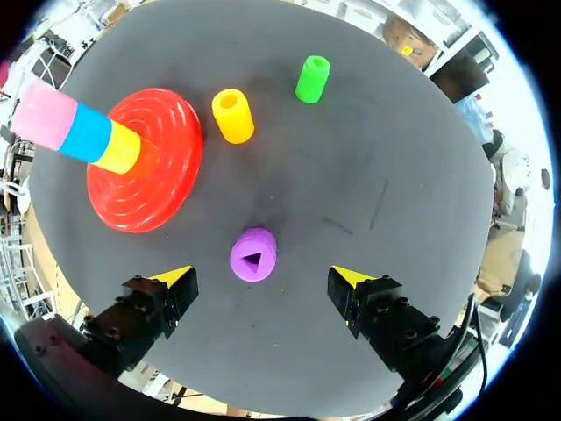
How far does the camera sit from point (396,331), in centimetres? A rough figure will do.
4 cm
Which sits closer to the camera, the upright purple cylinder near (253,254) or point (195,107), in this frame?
the upright purple cylinder near (253,254)
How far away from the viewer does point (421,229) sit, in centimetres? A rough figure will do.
18 cm
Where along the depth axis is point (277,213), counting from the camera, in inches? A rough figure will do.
7 in
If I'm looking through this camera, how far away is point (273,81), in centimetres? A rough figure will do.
18 cm
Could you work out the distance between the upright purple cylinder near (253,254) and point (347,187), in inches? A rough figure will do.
5 in
